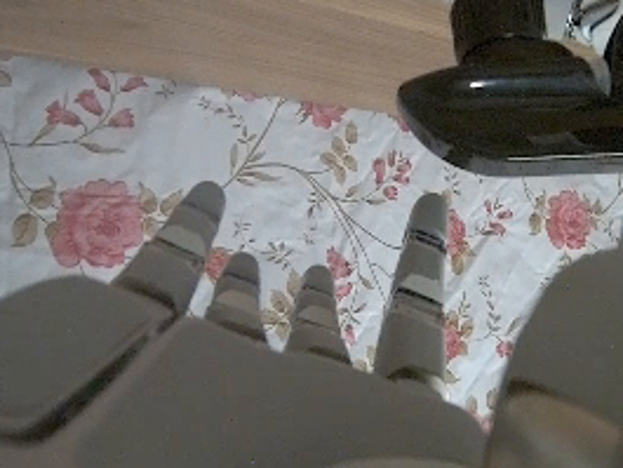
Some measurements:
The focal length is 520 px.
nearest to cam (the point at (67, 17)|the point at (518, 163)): point at (518, 163)
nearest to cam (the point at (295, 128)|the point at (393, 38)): point at (393, 38)
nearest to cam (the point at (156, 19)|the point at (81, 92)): point at (156, 19)
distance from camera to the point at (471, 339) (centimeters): 62
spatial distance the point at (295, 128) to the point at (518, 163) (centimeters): 46
